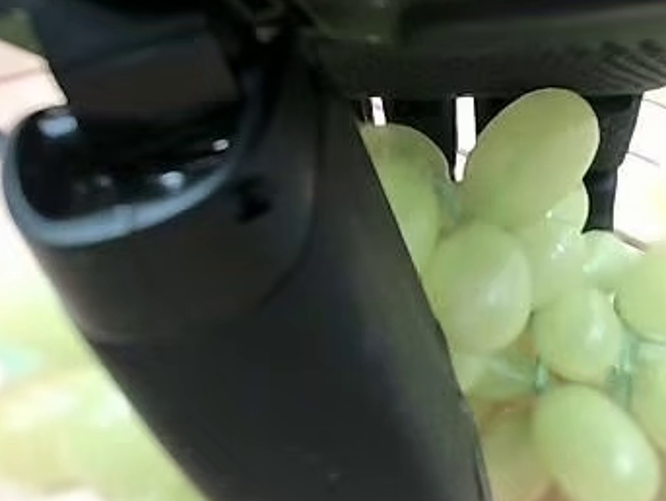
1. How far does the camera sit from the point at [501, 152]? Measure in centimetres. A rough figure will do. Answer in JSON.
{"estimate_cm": 10}
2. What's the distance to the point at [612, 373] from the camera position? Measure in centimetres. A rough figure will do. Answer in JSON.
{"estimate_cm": 11}
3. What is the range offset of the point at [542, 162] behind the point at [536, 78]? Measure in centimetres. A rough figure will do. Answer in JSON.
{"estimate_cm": 3}
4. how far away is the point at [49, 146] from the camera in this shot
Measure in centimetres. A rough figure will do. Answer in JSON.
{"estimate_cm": 6}
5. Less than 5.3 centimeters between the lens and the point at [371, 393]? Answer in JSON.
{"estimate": false}
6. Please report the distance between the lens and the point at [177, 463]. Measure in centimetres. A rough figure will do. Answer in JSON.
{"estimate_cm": 7}
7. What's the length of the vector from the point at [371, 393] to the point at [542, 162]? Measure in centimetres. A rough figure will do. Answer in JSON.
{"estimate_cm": 6}
